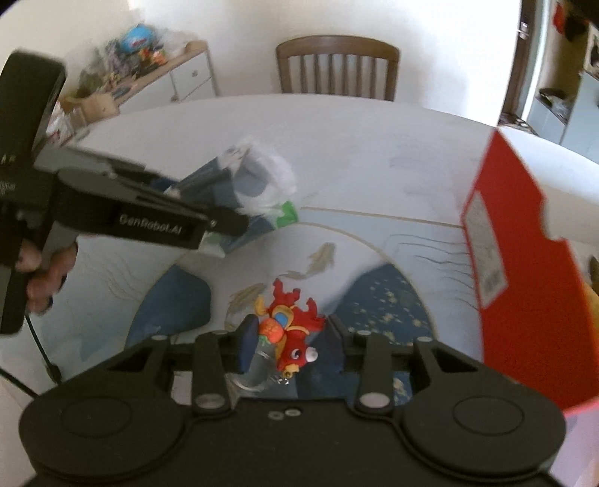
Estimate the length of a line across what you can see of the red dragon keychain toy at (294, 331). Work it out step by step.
True size ≈ 3.7 cm
Endpoints: (274, 299), (312, 361)
Size in the image = sqrt((312 - 274)^2 + (361 - 299)^2) = 73 px
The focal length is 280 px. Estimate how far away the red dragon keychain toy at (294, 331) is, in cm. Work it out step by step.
Distance from the camera = focal length * true size / size in the image = 280 * 3.7 / 73 = 14.2 cm
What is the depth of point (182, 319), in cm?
20.7
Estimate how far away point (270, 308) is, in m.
0.142
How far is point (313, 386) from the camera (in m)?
0.170
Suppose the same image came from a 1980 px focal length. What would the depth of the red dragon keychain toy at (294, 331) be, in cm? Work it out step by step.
Distance from the camera = focal length * true size / size in the image = 1980 * 3.7 / 73 = 100.4 cm
